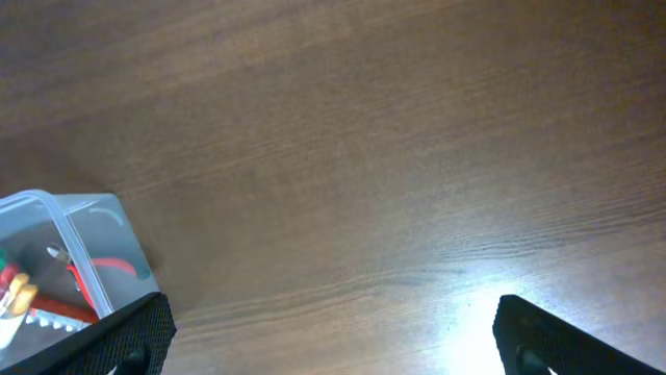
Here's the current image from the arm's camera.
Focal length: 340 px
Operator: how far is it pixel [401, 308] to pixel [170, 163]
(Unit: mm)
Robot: 297
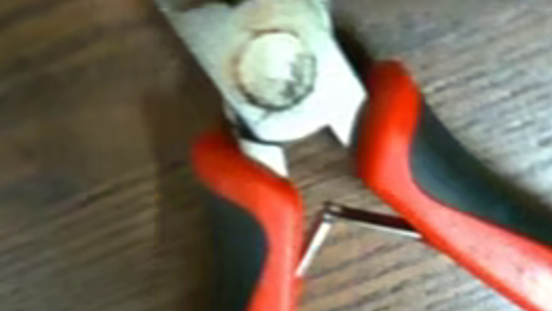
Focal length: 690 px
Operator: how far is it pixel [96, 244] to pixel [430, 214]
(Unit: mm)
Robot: 40
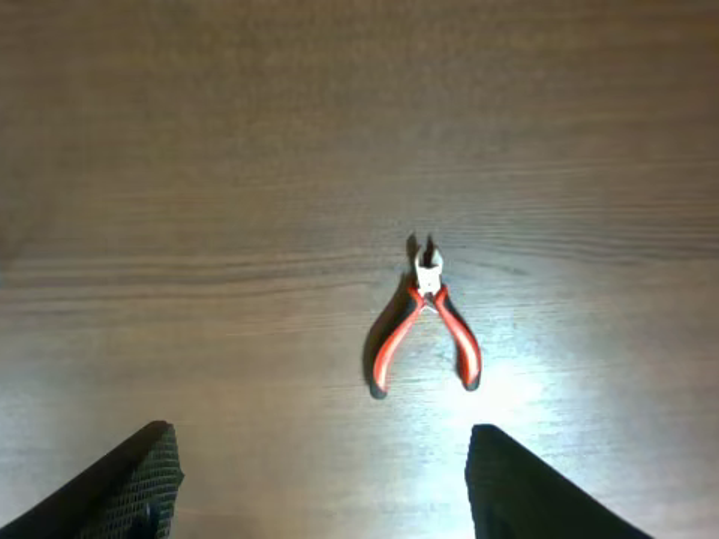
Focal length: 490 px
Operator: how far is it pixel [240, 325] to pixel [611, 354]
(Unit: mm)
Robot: 258
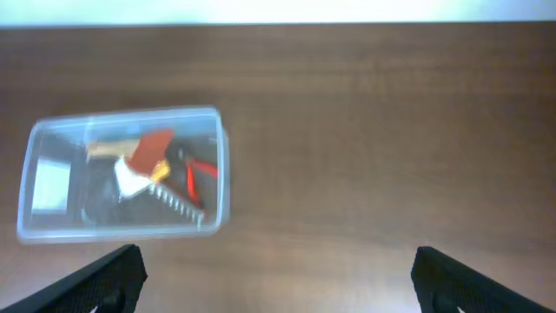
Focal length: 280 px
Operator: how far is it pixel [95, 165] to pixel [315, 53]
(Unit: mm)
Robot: 476
